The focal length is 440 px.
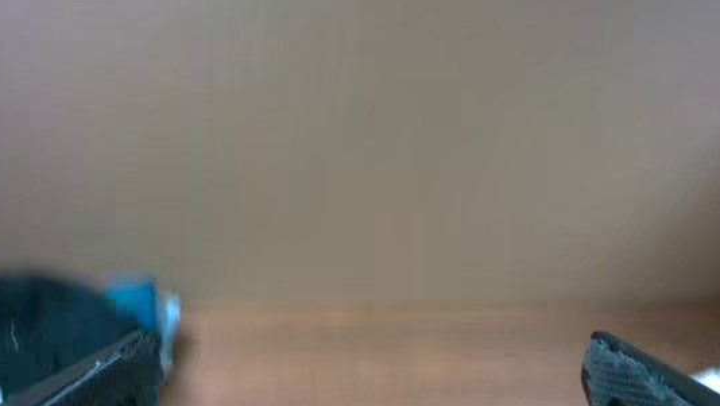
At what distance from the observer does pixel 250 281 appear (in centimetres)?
75.8

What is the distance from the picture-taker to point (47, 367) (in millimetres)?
461

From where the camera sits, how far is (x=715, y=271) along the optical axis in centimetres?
87.4

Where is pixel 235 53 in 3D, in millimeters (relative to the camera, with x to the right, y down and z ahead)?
(-164, -198, 582)

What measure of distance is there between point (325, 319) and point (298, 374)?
128mm

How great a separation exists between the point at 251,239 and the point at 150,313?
0.626ft

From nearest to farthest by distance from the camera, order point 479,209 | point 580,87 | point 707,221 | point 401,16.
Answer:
point 401,16 < point 580,87 < point 479,209 < point 707,221

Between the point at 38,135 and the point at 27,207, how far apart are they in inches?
4.62

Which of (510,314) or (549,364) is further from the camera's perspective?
(510,314)

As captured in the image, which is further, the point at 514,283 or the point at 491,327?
the point at 514,283

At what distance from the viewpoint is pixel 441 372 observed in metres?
0.641

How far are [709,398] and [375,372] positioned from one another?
0.607 meters

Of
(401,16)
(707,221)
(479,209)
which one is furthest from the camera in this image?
(707,221)

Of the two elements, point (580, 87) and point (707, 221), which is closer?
point (580, 87)

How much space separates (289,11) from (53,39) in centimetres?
29.5

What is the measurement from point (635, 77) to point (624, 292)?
45.2 centimetres

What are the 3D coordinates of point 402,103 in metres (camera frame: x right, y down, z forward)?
(0.063, -0.146, 0.640)

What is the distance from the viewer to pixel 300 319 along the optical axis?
2.386 feet

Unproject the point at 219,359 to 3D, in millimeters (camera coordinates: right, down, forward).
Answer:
(-200, 223, 632)

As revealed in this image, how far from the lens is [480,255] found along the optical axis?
0.790m

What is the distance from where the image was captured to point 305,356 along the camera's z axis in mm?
651

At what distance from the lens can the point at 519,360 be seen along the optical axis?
679 mm

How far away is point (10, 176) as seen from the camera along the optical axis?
62.7 centimetres
